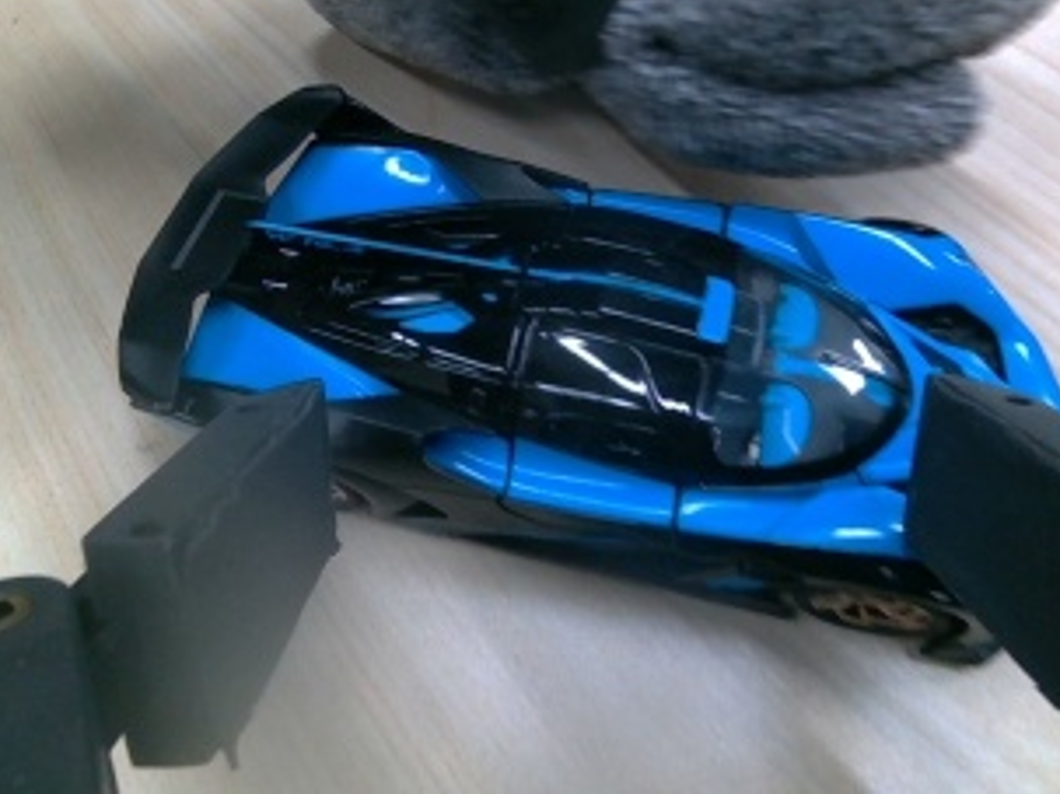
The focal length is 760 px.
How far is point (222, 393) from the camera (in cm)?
10.9
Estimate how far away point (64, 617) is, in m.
0.058
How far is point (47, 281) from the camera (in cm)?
15.9
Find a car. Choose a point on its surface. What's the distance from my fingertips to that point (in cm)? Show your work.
Where the fingertips would meet: at (612, 418), depth: about 11.2 cm
Car: at (620, 365), depth: about 10.6 cm
Ahead = object depth - fingertip depth = 10.6 - 11.2 = -0.6 cm
Right of the fingertips: about 0.1 cm
Down from the fingertips: about -0.8 cm
Total distance = sqrt(ahead^2 + right^2 + down^2) = sqrt((-0.6)^2 + 0.1^2 + (-0.8)^2) = 1.0 cm
